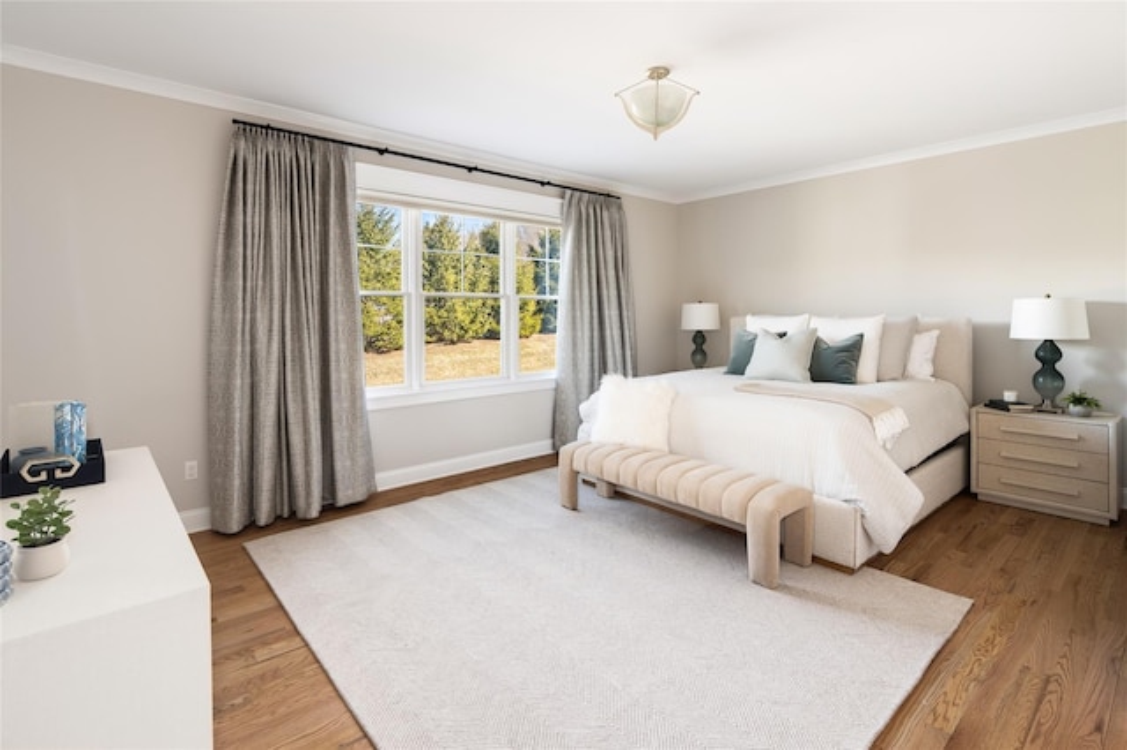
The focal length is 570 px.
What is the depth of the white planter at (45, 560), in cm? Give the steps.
Endpoints: (14, 567), (69, 556)
Real span ≈ 10.7 cm
Span in the image = √((69 − 14)² + (567 − 556)²) = 56 px
Distance = focal length × real span / span in the image = 570 × 10.7 / 56 = 108.9 cm
